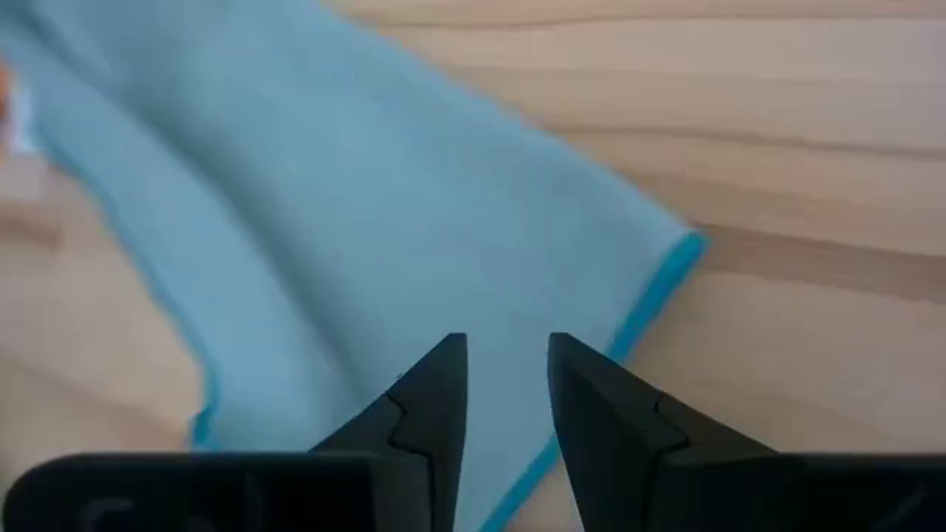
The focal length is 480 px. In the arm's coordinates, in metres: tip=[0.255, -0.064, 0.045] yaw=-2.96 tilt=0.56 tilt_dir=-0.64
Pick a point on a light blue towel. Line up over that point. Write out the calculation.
Light blue towel: at (352, 219)
Where the gripper would land: (568, 329)
Gap right in the image ≈ -0.092 m
Gap up in the image ≈ 0.043 m
Image right, in the arm's axes = (cos(yaw), sin(yaw)) = (cos(-2.96), sin(-2.96)) = (-0.984, -0.181)
Image up, in the arm's axes = (-sin(yaw), cos(yaw)) = (0.181, -0.984)
Move = gap right × image right + gap up × image up = -0.092 × (-0.984, -0.181) + 0.043 × (0.181, -0.984) = (0.098, -0.026) m
Target = tip + move = (0.255, -0.064) + (0.098, -0.026) = (0.353, -0.090) m
Length of the move = √(0.098² + (-0.026)²) = 0.101 m
Lined up before moving (within 0.02 m)? 0.101 ≥ 0.02, so no
